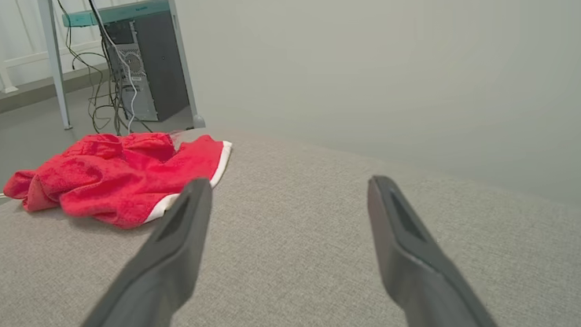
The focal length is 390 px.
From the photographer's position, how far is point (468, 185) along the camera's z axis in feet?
1.30

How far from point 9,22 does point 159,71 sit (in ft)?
4.28

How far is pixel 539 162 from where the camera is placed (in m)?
0.60

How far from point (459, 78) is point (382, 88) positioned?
0.440 ft

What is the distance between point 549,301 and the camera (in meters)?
0.24

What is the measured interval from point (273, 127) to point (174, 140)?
1.150 feet

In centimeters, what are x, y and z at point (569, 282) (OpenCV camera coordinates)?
(18.4, 7.9, 25.6)

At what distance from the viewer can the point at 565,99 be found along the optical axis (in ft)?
1.79

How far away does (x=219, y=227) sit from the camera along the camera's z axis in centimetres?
34.2

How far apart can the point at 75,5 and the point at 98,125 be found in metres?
1.20

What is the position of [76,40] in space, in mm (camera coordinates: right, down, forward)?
(-1456, -838, 2587)

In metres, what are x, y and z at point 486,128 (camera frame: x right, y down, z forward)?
(0.314, -0.057, 0.627)

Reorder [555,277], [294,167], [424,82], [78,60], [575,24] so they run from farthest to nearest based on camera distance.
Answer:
1. [78,60]
2. [424,82]
3. [575,24]
4. [294,167]
5. [555,277]

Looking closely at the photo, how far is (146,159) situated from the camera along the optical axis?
1.521 feet

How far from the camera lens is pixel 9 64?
7.587ft

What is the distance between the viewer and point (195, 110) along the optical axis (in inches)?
41.80

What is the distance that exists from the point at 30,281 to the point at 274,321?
0.692ft

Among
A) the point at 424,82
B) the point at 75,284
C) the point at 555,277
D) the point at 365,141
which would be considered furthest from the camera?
the point at 365,141

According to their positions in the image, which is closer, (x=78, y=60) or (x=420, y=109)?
(x=420, y=109)

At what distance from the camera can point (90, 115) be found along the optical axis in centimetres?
201.5

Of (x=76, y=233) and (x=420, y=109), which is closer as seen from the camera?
(x=76, y=233)

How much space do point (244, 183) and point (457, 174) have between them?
434 millimetres

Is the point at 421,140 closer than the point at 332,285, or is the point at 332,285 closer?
the point at 332,285
